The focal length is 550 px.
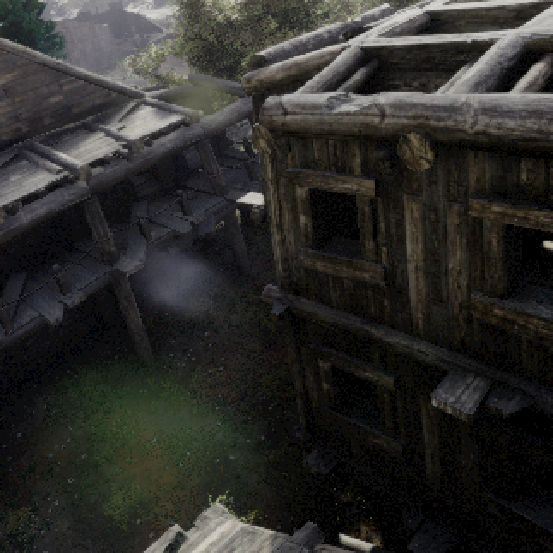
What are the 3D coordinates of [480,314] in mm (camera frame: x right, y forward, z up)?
(2084, 6342, -323)

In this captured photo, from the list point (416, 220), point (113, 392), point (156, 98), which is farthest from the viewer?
point (156, 98)

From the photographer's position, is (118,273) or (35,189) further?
(118,273)

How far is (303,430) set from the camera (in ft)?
32.2

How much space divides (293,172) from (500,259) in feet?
8.39

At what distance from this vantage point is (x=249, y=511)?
12144 millimetres

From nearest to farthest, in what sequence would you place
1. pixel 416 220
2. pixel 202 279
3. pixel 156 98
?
pixel 416 220, pixel 156 98, pixel 202 279

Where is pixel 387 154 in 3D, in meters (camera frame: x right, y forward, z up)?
(1.17, 5.99, 1.33)

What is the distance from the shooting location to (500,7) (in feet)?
28.0

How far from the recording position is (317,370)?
886cm

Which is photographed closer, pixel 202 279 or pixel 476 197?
pixel 476 197

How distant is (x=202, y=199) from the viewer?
1637 cm

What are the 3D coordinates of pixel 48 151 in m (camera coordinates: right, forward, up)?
(-5.81, 13.01, 3.16)

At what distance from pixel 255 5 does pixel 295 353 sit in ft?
47.7

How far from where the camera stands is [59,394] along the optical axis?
47.2 feet

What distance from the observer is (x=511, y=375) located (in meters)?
6.54

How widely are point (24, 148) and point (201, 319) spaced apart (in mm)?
6870

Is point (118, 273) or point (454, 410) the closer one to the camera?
point (454, 410)

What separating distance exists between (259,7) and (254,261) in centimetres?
947

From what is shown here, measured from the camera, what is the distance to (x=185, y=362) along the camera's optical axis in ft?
49.7

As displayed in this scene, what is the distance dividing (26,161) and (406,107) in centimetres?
1065

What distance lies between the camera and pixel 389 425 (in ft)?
27.2

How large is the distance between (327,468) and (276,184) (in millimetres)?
4580
